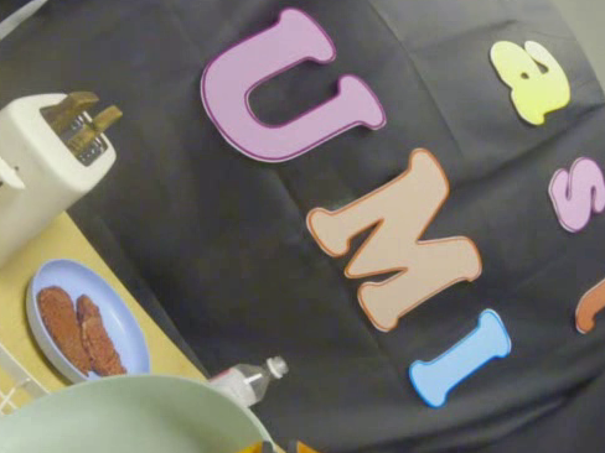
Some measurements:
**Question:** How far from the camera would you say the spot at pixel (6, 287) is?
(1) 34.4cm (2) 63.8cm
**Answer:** (1)

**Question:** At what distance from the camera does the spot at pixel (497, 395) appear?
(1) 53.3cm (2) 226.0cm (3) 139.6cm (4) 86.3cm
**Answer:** (4)

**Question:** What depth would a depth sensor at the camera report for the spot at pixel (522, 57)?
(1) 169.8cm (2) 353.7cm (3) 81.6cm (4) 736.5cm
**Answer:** (3)

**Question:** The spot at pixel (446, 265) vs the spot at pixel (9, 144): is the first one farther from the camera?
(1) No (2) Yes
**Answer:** (2)

